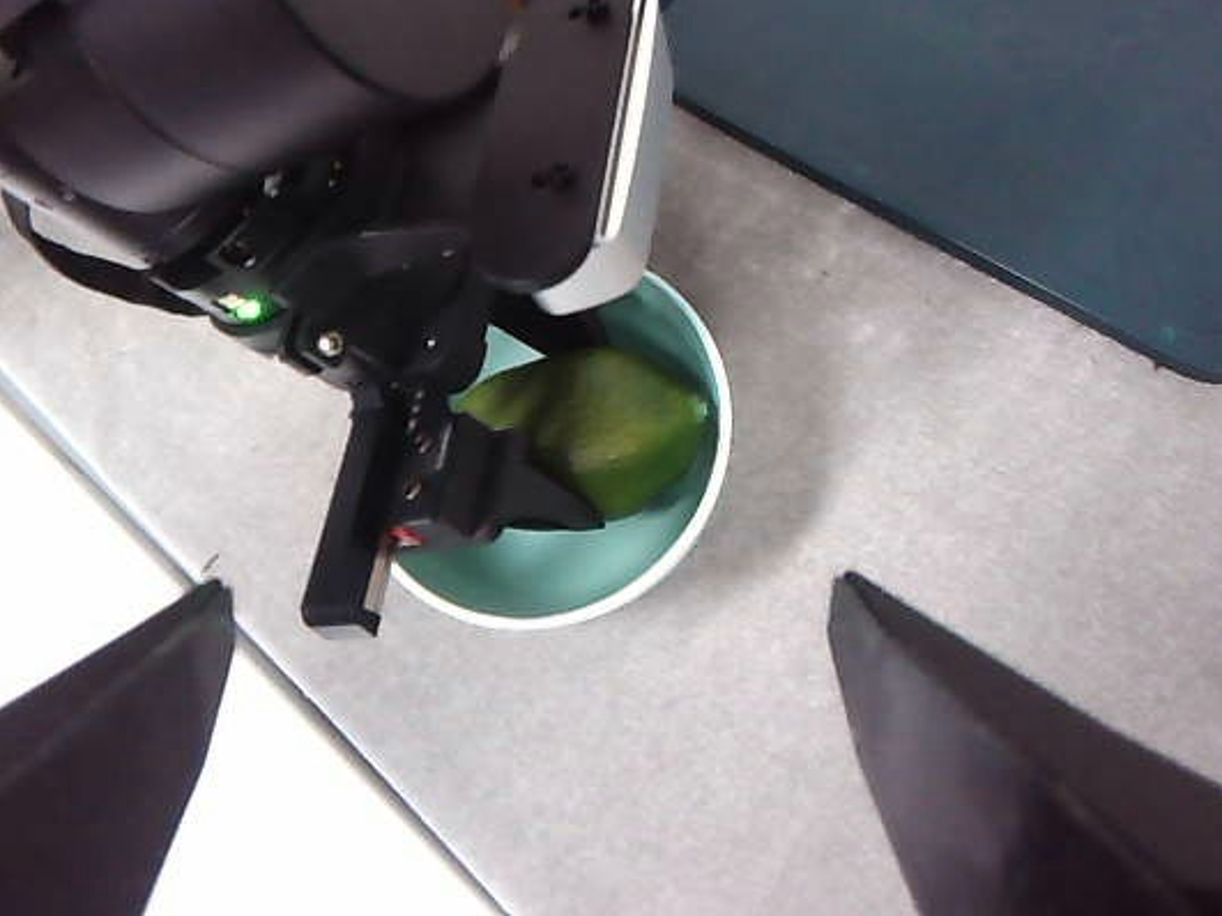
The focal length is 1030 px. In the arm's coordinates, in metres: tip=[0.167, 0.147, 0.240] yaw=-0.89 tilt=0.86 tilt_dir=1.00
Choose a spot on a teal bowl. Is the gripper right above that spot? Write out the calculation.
Teal bowl: at (521, 581)
Going straight down, the gripper lands at: (775, 757)
Offset right in the image: about -0.071 m
Offset up in the image: about 0.050 m
Image right, in the arm's axes = (cos(yaw), sin(yaw)) = (cos(-0.89), sin(-0.89)) = (0.629, -0.777)
Image up, in the arm's axes = (-sin(yaw), cos(yaw)) = (0.777, 0.629)
Move = offset right * image right + offset up * image up = -0.071 * (0.629, -0.777) + 0.050 * (0.777, 0.629) = (-0.006, 0.087) m
Goal = tip + move = (0.167, 0.147) + (-0.006, 0.087) = (0.161, 0.234) m
Distance to move = sqrt((-0.006)^2 + 0.087^2) = 0.087 m
Lined up (within 0.02 m)? 0.087 >= 0.02, so no
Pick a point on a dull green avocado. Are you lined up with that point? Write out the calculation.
Dull green avocado: at (613, 426)
Going straight down, the gripper lands at: (775, 757)
Offset right in the image: about -0.032 m
Offset up in the image: about 0.086 m
Image right, in the arm's axes = (cos(yaw), sin(yaw)) = (cos(-0.89), sin(-0.89)) = (0.629, -0.777)
Image up, in the arm's axes = (-sin(yaw), cos(yaw)) = (0.777, 0.629)
Move = offset right * image right + offset up * image up = -0.032 * (0.629, -0.777) + 0.086 * (0.777, 0.629) = (0.047, 0.079) m
Goal = tip + move = (0.167, 0.147) + (0.047, 0.079) = (0.214, 0.226) m
Distance to move = sqrt(0.047^2 + 0.079^2) = 0.092 m
Lined up (within 0.02 m)? 0.092 >= 0.02, so no
